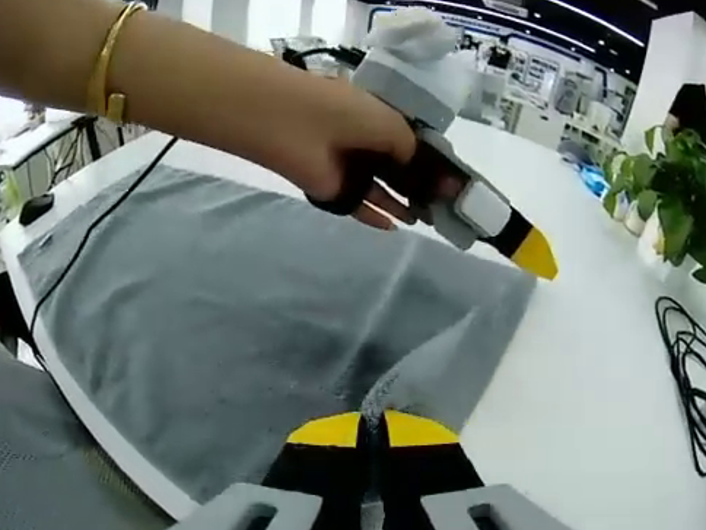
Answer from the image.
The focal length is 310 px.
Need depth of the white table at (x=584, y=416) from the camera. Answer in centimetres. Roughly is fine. It's 19 centimetres away.
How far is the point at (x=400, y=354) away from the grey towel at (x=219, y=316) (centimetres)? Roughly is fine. Close to 16 centimetres.
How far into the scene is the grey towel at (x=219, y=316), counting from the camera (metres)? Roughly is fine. That's 0.25 metres.
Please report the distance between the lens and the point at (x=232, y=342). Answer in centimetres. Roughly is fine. About 23 centimetres from the camera.
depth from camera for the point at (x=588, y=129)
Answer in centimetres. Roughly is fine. The camera is 196 centimetres from the point at (x=588, y=129).
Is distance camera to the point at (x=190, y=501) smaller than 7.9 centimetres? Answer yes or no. No
